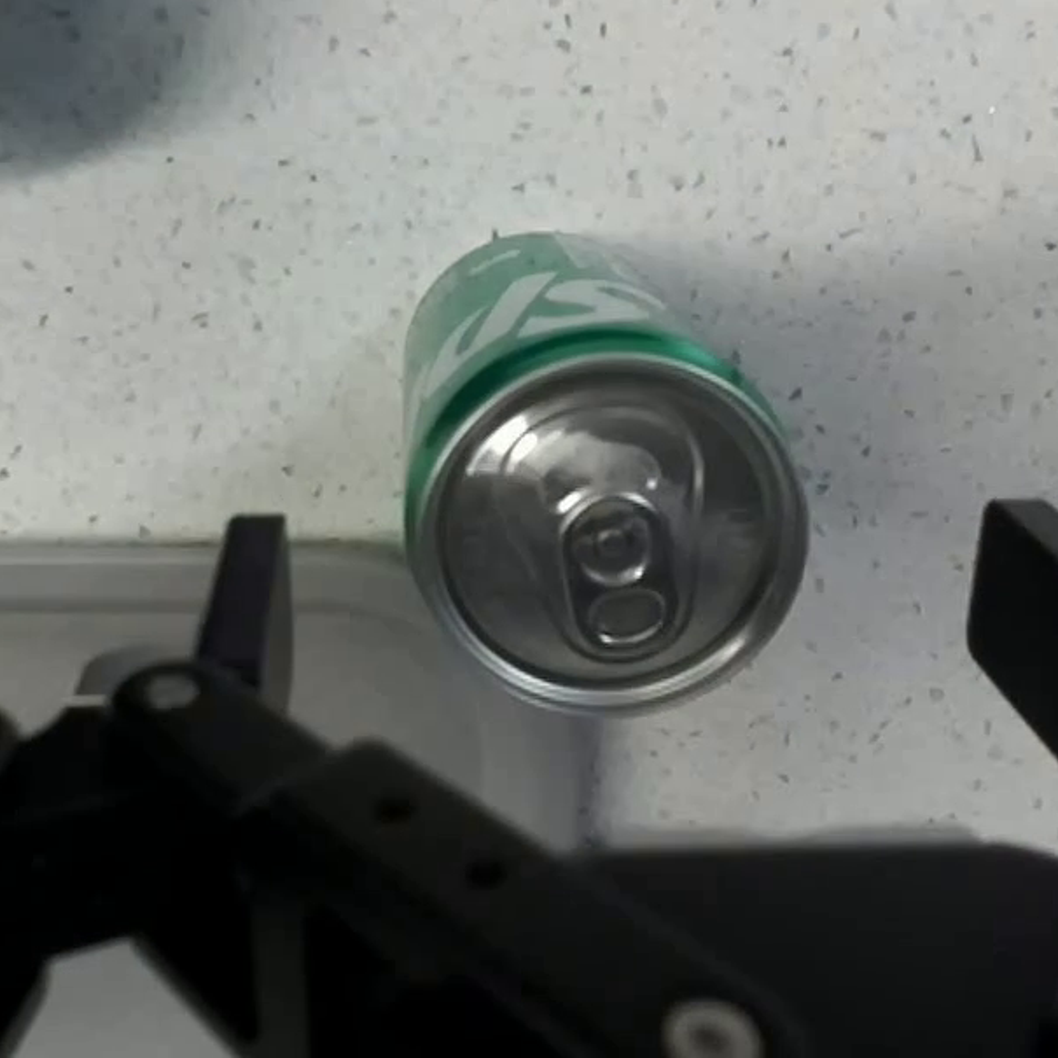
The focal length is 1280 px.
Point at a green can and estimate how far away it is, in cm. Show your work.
Pixel: (602, 492)
Endpoints: (444, 623), (708, 349)
Size in the image = sqrt((708 - 444)^2 + (623 - 349)^2) = 380 px
Actual size ≈ 5.2 cm
Depth = focal length * actual size / size in the image = 1280 * 5.2 / 380 = 17.5 cm
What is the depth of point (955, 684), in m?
0.294
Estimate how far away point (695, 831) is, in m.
0.304
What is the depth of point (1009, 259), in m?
0.266
